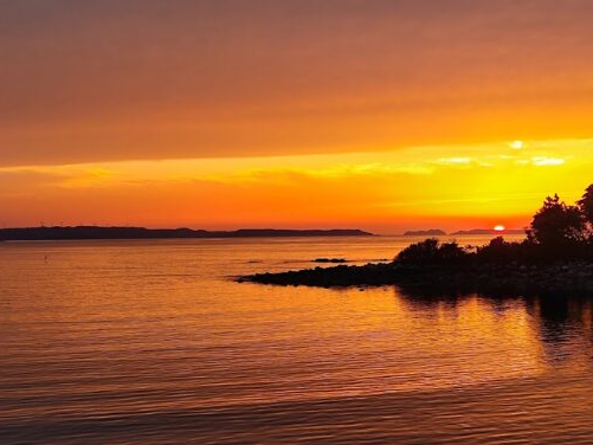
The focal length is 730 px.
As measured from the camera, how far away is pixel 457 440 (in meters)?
22.3

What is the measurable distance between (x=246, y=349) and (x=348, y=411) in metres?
14.9

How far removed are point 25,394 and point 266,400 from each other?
9.71 metres

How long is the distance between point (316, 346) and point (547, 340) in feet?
45.3

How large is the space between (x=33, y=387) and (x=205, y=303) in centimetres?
3778

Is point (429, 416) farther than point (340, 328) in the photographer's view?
No

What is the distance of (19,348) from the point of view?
41314 millimetres

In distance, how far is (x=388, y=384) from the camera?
3045 cm

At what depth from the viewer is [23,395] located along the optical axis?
93.9ft

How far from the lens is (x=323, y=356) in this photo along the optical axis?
123 ft

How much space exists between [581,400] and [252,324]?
2747 centimetres

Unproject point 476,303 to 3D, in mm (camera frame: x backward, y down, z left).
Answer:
(-65184, 7282, -16150)

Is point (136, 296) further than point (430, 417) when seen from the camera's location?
Yes

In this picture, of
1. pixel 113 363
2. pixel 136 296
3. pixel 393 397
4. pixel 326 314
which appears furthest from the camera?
pixel 136 296

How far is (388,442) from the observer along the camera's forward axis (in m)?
22.2

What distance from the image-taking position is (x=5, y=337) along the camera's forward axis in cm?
4586

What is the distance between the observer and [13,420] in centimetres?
2496

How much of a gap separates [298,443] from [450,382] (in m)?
10.6

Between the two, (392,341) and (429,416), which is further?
(392,341)

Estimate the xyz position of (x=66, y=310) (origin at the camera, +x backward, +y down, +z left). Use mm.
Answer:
(-63958, 7752, 20175)

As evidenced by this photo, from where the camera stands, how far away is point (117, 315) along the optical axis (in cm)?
5953

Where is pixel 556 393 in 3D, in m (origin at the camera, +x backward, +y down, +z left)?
(-28.52, 6.72, -10.23)

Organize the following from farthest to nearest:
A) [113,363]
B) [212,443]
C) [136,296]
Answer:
[136,296] > [113,363] > [212,443]
